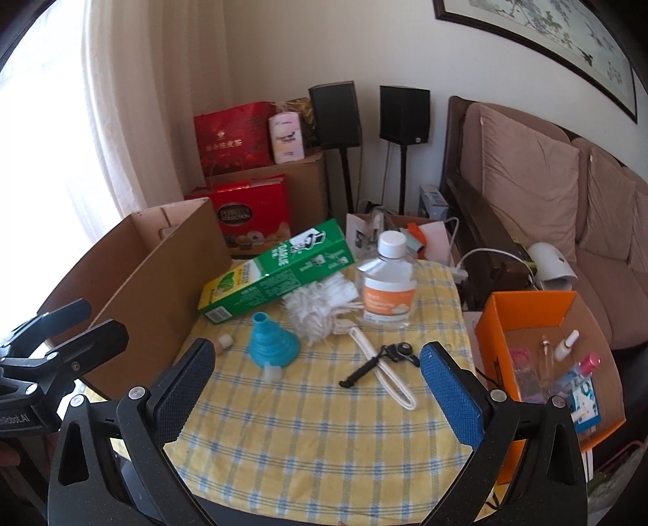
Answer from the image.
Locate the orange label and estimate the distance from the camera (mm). x=388, y=283, 266 millimeters
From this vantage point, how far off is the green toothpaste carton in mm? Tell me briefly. Depth: 314 millimeters.
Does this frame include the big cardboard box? yep
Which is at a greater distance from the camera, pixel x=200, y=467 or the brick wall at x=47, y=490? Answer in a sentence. I can't see the brick wall here.
